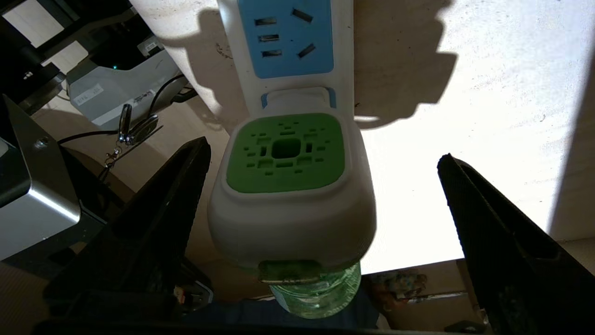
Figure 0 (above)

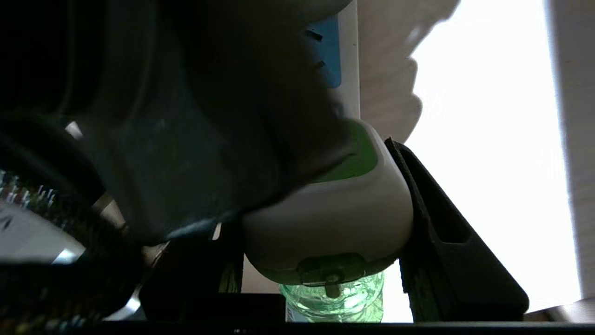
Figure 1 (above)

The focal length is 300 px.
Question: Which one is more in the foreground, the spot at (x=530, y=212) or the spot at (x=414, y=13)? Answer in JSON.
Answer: {"estimate": "spot at (x=414, y=13)"}

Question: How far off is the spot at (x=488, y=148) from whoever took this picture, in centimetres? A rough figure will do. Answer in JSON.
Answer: {"estimate_cm": 19}

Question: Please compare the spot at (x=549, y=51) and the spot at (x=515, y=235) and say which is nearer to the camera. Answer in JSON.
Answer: {"estimate": "spot at (x=549, y=51)"}

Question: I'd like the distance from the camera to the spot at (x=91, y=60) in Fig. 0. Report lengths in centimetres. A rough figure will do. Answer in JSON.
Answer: {"estimate_cm": 68}

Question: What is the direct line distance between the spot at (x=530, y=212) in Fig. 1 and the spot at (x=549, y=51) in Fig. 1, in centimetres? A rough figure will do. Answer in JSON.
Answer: {"estimate_cm": 11}

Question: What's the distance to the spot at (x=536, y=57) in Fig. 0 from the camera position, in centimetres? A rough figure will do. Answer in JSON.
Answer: {"estimate_cm": 14}

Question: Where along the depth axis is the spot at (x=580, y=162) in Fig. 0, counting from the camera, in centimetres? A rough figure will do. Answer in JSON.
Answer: {"estimate_cm": 18}

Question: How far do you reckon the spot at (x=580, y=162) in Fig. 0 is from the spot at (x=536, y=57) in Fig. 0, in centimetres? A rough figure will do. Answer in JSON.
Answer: {"estimate_cm": 9}

